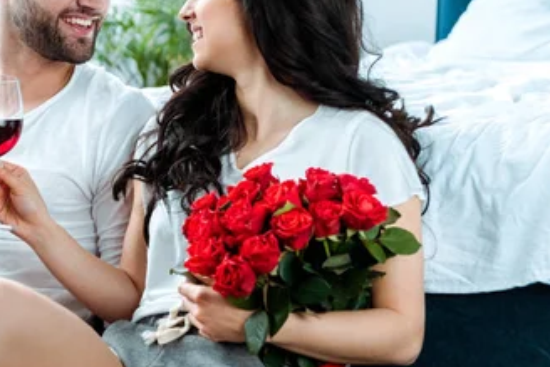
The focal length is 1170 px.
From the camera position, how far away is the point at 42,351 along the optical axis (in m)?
1.44

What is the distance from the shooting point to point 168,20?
4.00 meters

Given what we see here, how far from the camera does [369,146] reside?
1.77 m

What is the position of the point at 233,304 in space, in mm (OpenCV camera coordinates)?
(-55, 160, 1557)

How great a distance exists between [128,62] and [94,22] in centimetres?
218

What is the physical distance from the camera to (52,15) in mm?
2097

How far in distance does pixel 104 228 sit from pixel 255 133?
1.10 feet

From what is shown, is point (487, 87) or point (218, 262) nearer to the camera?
point (218, 262)

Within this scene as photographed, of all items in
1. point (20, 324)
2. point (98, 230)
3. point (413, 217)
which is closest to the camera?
point (20, 324)

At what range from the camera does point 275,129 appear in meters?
1.89

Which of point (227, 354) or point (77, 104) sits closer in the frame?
point (227, 354)

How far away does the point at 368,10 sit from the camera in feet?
15.2

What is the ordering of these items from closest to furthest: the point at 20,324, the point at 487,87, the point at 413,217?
the point at 20,324 → the point at 413,217 → the point at 487,87

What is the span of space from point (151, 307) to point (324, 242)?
0.35m

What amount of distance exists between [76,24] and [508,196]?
82 cm

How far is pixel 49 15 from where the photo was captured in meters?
2.10

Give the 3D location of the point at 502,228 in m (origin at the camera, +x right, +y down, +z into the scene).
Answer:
(0.37, 0.07, 1.97)

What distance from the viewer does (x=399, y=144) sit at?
179cm

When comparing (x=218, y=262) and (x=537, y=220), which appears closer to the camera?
(x=218, y=262)

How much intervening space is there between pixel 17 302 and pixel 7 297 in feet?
0.05

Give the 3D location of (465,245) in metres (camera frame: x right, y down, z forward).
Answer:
(0.32, 0.10, 2.00)

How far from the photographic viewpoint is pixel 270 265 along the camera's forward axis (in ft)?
4.91

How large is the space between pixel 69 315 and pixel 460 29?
2382mm
